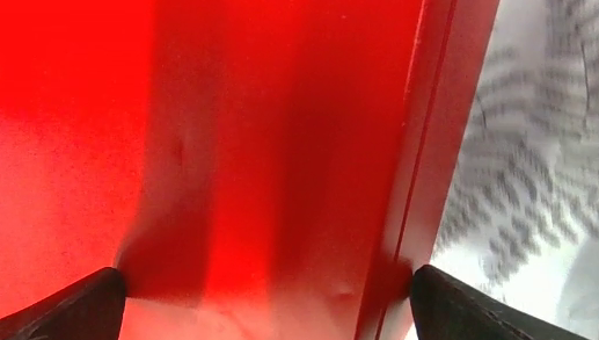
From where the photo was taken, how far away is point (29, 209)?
0.15 meters

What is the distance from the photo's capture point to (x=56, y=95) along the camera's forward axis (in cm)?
12.8

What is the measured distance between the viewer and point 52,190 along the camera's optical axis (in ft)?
0.46

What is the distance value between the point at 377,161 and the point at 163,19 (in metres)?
0.05

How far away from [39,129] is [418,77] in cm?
10.3

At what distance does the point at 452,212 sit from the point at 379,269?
6.9 cm

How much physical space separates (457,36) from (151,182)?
2.98 inches

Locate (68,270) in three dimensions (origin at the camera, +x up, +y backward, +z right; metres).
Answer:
(-0.031, -0.148, -0.071)

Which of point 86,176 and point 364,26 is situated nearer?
point 364,26

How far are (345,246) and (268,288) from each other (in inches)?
0.93

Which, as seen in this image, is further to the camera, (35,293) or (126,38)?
(35,293)

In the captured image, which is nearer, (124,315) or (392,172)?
(392,172)

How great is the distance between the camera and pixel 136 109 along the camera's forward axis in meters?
0.12

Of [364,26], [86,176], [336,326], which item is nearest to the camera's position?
[364,26]

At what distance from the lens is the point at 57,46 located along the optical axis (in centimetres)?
12.3

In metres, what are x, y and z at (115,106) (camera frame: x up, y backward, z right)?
(0.015, -0.119, -0.044)

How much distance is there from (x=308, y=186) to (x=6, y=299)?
13.5 cm

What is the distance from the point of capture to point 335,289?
0.11 metres

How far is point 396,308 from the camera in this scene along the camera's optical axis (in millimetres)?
134

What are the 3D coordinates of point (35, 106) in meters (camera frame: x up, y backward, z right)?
(0.017, -0.133, -0.072)

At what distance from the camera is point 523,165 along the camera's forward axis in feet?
0.50

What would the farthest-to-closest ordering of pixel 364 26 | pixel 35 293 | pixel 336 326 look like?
pixel 35 293 → pixel 336 326 → pixel 364 26

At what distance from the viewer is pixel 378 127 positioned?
3.60 inches
